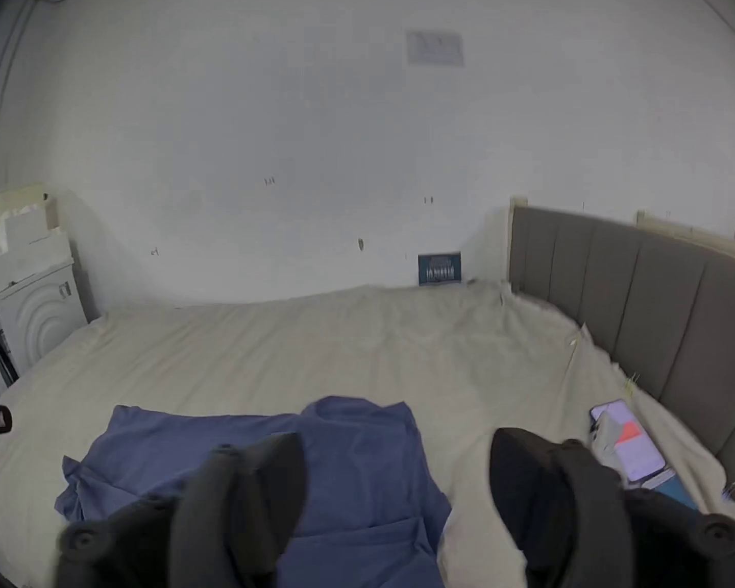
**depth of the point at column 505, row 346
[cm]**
roughly 60.4 cm

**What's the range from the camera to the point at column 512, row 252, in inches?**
roughly 39.1 in

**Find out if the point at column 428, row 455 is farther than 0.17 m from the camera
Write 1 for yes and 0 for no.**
1

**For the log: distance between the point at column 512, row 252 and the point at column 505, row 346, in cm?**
roughly 52.9 cm

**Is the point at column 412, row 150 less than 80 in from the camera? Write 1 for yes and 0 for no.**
1

